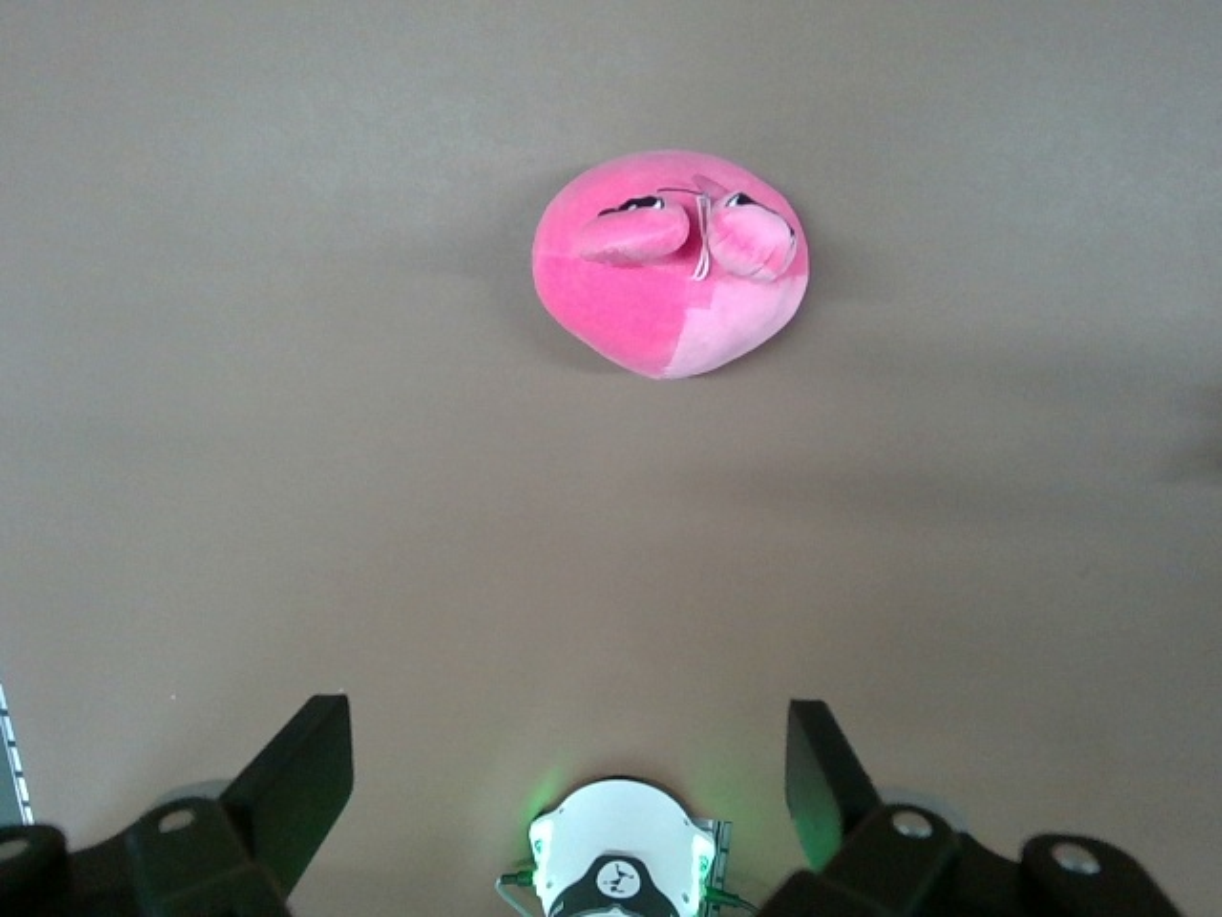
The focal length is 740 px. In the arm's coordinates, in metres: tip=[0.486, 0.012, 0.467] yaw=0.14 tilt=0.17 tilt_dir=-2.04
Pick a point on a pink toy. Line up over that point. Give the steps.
Pink toy: at (673, 262)
Going straight down, the gripper lands at: (658, 418)
Error right in the image ≈ 0.015 m
Error up in the image ≈ 0.114 m
Image right, in the arm's axes = (cos(yaw), sin(yaw)) = (cos(0.14), sin(0.14)) = (0.990, 0.140)
Image up, in the arm's axes = (-sin(yaw), cos(yaw)) = (-0.140, 0.990)
Move = error right × image right + error up × image up = 0.015 × (0.990, 0.140) + 0.114 × (-0.140, 0.990) = (-0.001, 0.115) m
New position = tip + move = (0.486, 0.012) + (-0.001, 0.115) = (0.485, 0.127) m
Distance to move = √((-0.001)² + 0.115²) = 0.115 m
Lined up before the move (within 0.02 m)? 0.115 ≥ 0.02, so no
